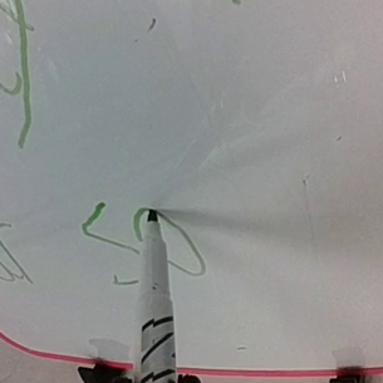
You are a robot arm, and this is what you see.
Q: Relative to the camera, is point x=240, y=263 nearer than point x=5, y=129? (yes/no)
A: No.
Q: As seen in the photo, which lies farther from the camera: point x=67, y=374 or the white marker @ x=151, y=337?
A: Farther: point x=67, y=374
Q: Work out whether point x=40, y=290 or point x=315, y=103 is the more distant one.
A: It would be point x=40, y=290.
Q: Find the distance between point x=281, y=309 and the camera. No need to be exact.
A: About 7 inches.
